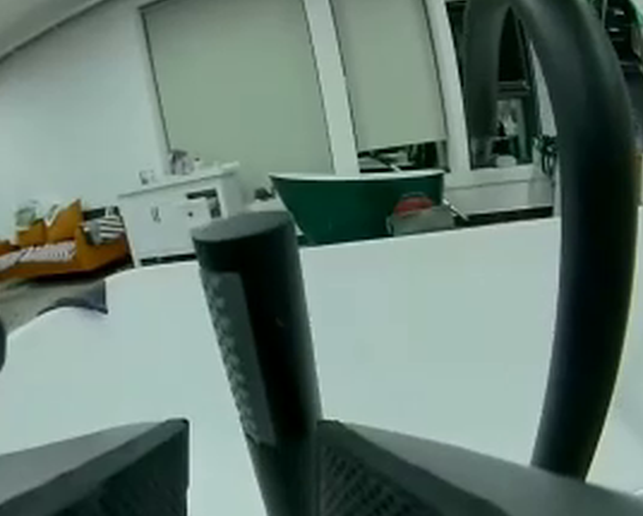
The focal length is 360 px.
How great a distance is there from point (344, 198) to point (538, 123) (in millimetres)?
2061

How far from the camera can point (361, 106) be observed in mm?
3154

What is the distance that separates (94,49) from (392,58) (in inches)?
116.32

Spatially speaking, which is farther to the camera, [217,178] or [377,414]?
[217,178]

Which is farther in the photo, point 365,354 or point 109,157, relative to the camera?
point 109,157

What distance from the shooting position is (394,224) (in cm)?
211.7

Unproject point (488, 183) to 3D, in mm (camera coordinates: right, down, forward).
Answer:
(1482, -639, 3133)

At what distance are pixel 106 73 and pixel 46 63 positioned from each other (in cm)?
87.6

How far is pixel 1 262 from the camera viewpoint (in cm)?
297.8

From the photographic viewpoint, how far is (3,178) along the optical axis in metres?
3.358

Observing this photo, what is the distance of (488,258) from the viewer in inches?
32.26

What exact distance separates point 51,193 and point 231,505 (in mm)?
4183

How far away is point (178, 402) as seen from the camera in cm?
69.8

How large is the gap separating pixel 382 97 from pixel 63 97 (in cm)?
331.4

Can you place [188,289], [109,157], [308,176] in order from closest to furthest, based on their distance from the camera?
[188,289], [308,176], [109,157]

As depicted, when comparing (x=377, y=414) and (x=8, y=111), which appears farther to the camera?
(x=8, y=111)

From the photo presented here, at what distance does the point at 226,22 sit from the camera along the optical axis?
2.916 meters

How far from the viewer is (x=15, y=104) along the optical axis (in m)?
3.084

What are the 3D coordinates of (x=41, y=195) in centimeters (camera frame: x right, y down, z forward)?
(-323.0, -73.1, 339.4)

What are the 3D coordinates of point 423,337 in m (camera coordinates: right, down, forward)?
(0.243, 0.186, 0.858)

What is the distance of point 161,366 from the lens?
2.353ft

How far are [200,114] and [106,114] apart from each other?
3.368 ft

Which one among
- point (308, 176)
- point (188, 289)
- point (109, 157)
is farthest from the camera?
point (109, 157)
